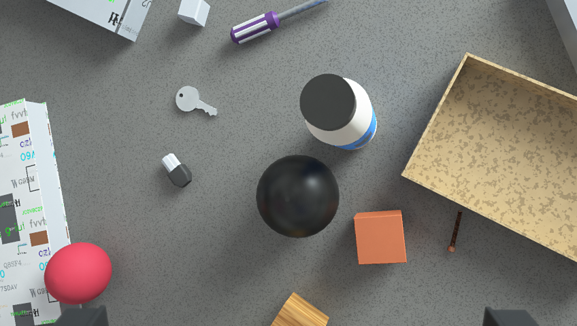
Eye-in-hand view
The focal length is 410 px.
1. Which sits closer to the camera, the ball near (297, 196) or the screwdriver near (267, 22), in this frame?
The ball.
2. Depth of the block near (299, 314) from the viewer? Measure in cm.
~33.2 centimetres.
3. Which one is closer up, the plug near (177, 171) or the tray near (504, 152)?
The tray.
4. Could you check if the bolt near (455, 233) is closer to the camera than 70 centimetres? (yes/no)
Yes.
5. The cube near (380, 238): more than 10 centimetres from the lens or not? (yes/no)
Yes.
6. Find the distance between the bottle near (336, 110) and the camera. Measure in cm.
~21.9 centimetres.
